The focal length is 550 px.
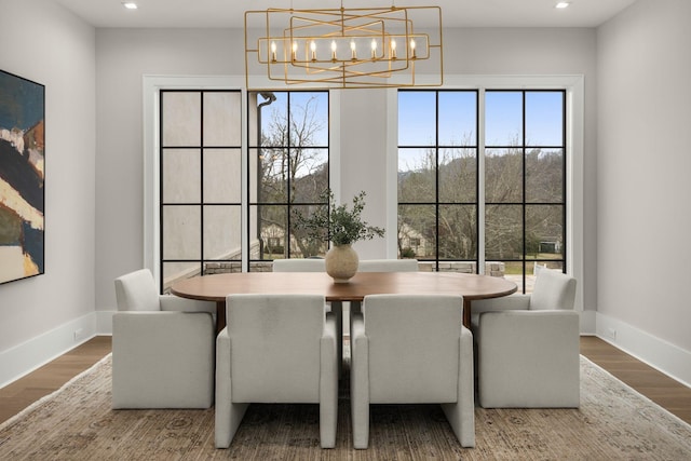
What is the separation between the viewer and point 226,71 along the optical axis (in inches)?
201

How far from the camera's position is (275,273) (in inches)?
154

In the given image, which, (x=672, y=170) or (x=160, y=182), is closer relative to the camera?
(x=672, y=170)

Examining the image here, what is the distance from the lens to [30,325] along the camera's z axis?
4.05m

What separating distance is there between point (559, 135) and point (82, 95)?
4.34 metres

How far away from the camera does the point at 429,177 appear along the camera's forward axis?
5172 mm

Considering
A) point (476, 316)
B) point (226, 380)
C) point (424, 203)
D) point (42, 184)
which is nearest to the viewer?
point (226, 380)

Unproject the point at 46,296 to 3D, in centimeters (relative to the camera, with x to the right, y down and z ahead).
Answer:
(-230, 51, 427)

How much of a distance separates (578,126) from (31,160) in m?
4.54

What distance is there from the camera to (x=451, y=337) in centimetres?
267

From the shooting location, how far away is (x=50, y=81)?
4309 millimetres

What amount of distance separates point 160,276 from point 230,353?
9.34 ft

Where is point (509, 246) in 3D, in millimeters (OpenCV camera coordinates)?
(1542, 153, 5223)

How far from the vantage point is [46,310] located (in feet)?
14.0

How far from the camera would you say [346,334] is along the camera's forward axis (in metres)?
5.09

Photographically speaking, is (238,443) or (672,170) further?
(672,170)

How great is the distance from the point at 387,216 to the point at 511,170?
1.25 meters

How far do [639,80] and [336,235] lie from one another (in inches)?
110

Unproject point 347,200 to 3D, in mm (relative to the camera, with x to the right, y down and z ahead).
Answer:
(15, -280, 5141)

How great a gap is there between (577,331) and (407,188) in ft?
7.83

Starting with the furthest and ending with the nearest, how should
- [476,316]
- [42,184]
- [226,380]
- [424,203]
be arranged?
[424,203]
[42,184]
[476,316]
[226,380]

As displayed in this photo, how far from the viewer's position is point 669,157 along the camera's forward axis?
3953 millimetres

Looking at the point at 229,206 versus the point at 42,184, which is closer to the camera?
the point at 42,184
